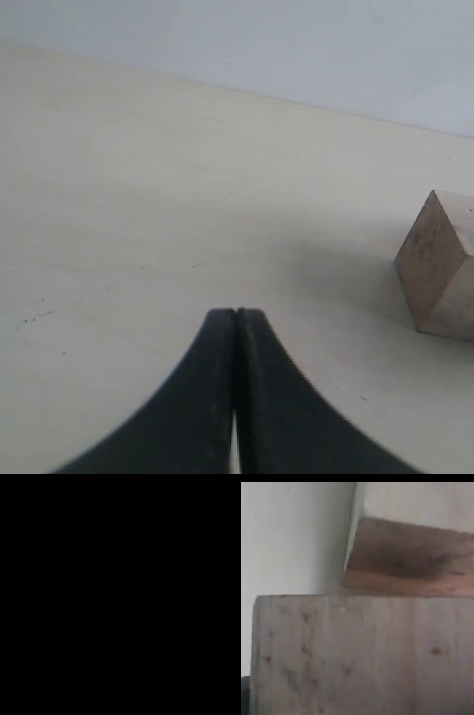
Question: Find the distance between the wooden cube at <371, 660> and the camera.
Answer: 94 mm.

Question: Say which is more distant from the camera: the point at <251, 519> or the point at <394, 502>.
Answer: The point at <251, 519>.

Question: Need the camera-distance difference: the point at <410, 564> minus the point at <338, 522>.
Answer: -51 mm.

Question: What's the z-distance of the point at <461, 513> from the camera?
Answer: 114 mm.

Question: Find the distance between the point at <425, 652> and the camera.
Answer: 95 mm.

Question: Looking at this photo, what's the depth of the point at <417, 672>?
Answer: 94 mm.

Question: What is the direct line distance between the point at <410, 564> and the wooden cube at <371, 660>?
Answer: 61 mm.

